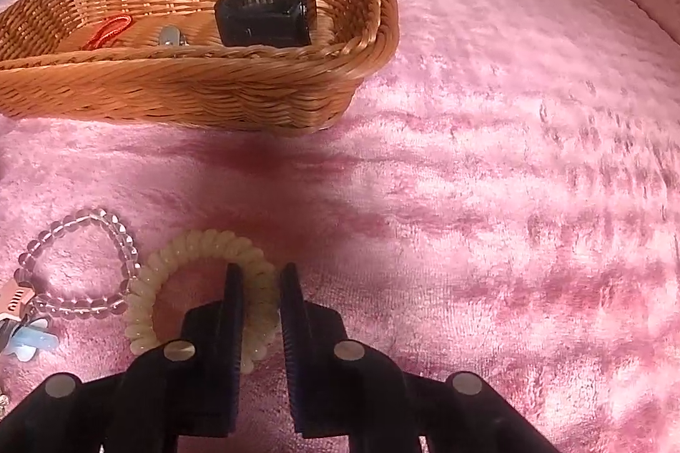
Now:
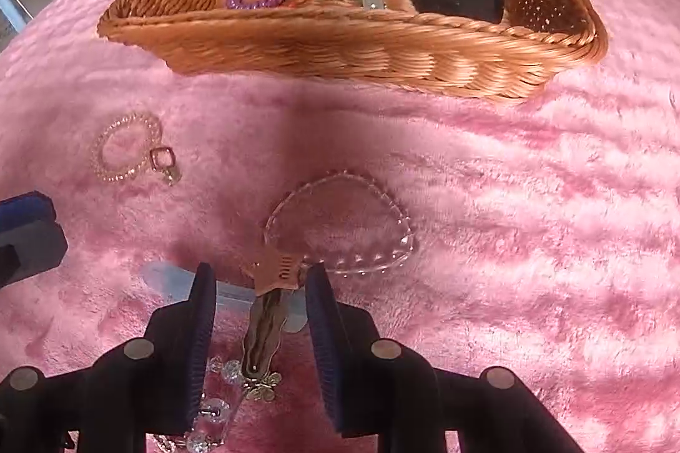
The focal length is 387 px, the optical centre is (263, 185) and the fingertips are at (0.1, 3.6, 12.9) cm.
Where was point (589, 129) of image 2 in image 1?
[402, 156]
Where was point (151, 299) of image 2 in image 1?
out of view
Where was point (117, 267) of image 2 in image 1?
out of view
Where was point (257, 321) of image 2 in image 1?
out of view
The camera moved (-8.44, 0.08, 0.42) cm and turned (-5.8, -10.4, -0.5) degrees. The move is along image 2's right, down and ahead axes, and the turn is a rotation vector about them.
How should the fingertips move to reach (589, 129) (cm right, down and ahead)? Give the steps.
Same point in image 1: (402, 156)
Lens distortion: too large to triangulate
Depth ~ 15.3 cm
Right of the camera ~ 17.9 cm
Down from the camera ~ -3.1 cm
Offset = (right, down, depth) - fingertips = (17.9, -3.1, 15.3) - (0.1, 3.6, 12.9) = (17.8, -6.7, 2.4) cm
Between the fingers? no
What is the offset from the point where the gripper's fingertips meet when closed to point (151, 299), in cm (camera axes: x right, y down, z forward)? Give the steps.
Same point in image 1: out of view, so can't triangulate
Depth ~ 15.9 cm
Right of the camera ~ -4.9 cm
Down from the camera ~ 5.0 cm
Offset = (right, down, depth) - fingertips = (-4.9, 5.0, 15.9) - (0.1, 3.6, 12.9) = (-5.0, 1.4, 3.0) cm
Between the fingers? no
